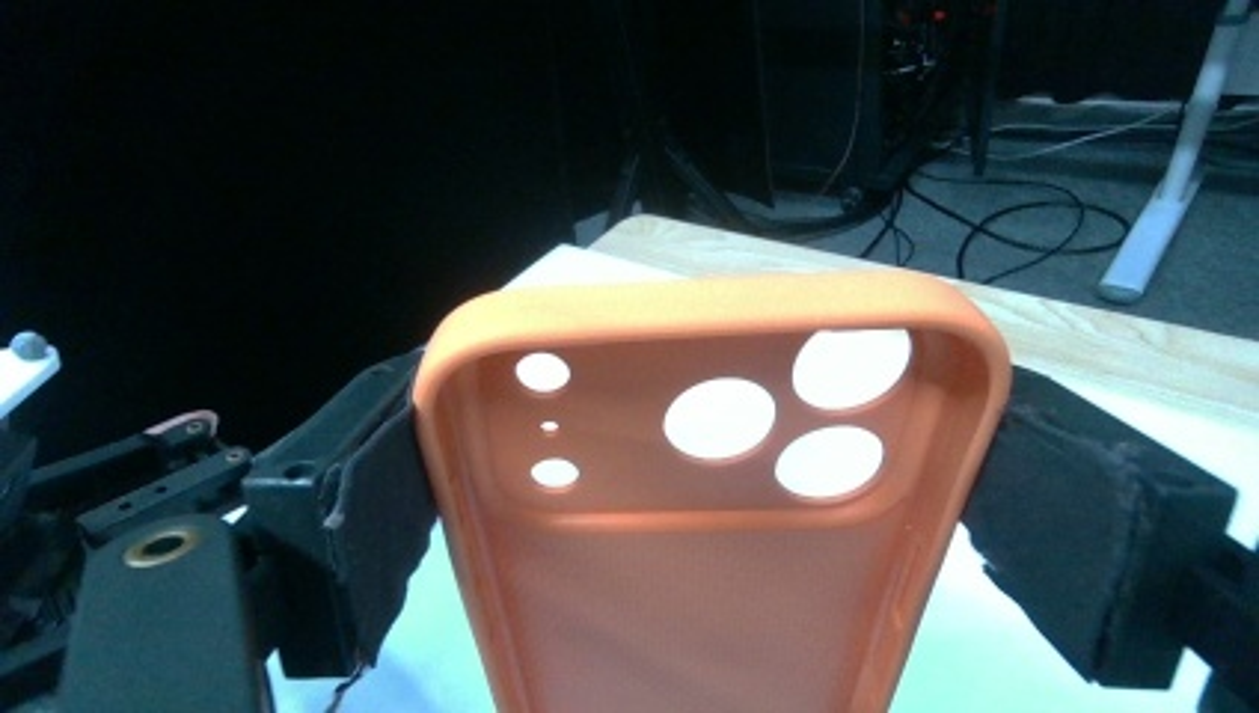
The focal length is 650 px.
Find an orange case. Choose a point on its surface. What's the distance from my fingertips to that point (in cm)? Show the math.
Where the fingertips would meet: at (679, 392), depth ~ 11.2 cm
Orange case: at (678, 586), depth ~ 10.0 cm
Ahead = object depth - fingertip depth = 10.0 - 11.2 = -1.2 cm
Right of the fingertips ~ -0.1 cm
Down from the fingertips ~ 2.9 cm
Total distance = sqrt(ahead**2 + right**2 + down**2) = sqrt((-1.2)**2 + (-0.1)**2 + 2.9**2) = 3.1 cm
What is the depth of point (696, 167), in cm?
153.7
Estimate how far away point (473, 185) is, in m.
1.238
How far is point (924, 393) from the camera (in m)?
0.085
